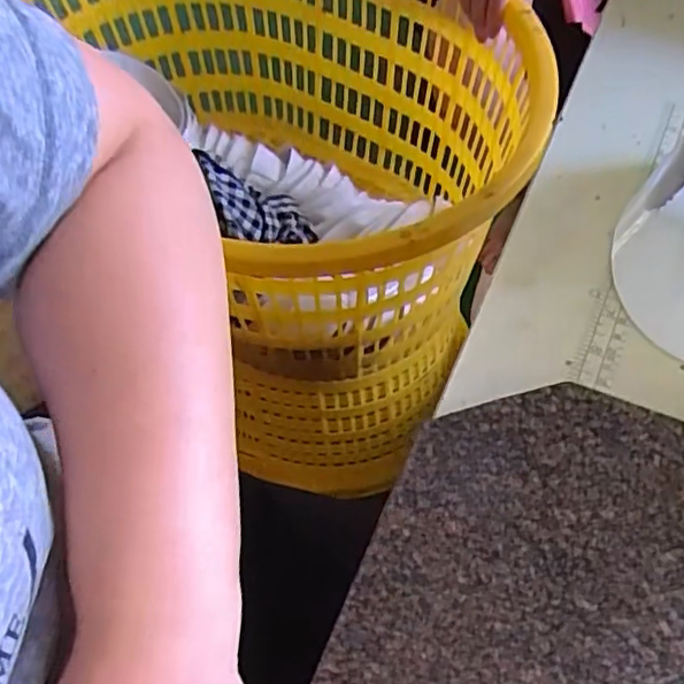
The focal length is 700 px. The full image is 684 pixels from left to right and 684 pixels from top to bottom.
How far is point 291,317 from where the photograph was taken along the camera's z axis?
70.3 centimetres

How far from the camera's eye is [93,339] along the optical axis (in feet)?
0.91

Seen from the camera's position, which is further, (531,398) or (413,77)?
(413,77)

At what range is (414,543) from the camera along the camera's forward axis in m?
0.29

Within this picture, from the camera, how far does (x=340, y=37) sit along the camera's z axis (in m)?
0.96

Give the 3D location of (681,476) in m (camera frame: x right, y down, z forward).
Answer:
(0.151, 0.059, 0.294)

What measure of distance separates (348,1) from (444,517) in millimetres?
811

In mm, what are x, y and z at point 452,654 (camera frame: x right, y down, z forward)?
(43, 123, 260)

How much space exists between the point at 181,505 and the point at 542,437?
0.519 ft

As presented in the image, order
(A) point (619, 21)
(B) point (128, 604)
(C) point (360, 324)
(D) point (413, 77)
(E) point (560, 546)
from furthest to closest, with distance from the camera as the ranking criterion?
(D) point (413, 77) → (C) point (360, 324) → (A) point (619, 21) → (E) point (560, 546) → (B) point (128, 604)

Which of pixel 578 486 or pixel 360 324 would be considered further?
pixel 360 324

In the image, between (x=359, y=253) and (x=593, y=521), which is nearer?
(x=593, y=521)

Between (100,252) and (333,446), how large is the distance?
772mm

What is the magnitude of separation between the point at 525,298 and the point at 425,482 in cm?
12.6

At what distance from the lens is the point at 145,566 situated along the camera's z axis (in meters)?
0.25

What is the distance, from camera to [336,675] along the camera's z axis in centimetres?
25.9

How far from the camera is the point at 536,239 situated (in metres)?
0.39

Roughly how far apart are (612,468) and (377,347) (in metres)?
0.50

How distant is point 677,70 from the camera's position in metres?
0.47

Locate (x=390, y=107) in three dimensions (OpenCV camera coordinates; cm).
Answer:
(6.9, -30.7, 98.6)

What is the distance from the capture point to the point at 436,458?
30.7cm

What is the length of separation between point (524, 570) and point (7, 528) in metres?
0.19

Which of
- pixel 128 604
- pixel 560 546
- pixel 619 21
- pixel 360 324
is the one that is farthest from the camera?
pixel 360 324
